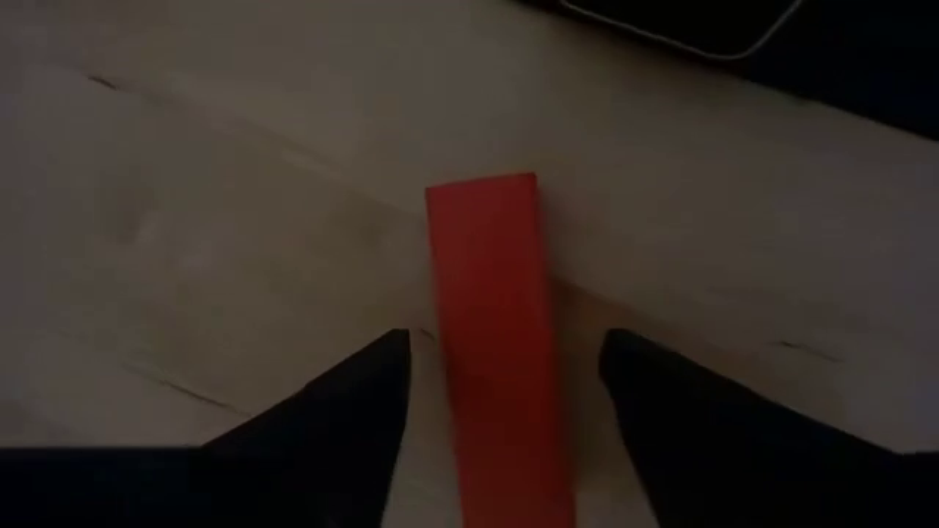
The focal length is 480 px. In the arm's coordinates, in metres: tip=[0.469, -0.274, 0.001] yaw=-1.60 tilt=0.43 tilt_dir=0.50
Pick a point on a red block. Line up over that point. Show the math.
Red block: pixel (492, 336)
Going straight down, the gripper lands at: (516, 351)
Gap right in the image ≈ -0.001 m
Gap up in the image ≈ 0.006 m
Image right, in the arm's axes = (cos(yaw), sin(yaw)) = (cos(-1.60), sin(-1.60)) = (-0.029, -1.000)
Image up, in the arm's axes = (-sin(yaw), cos(yaw)) = (1.000, -0.029)
Move = gap right · image right + gap up · image up = -0.001 · (-0.029, -1.000) + 0.006 · (1.000, -0.029) = (0.006, 0.001) m
Target = tip + move = (0.469, -0.274) + (0.006, 0.001) = (0.475, -0.273) m
Distance to move = √(0.006² + 0.001²) = 0.006 m
Lined up before moving (within 0.02 m)? 0.006 < 0.02, so yes
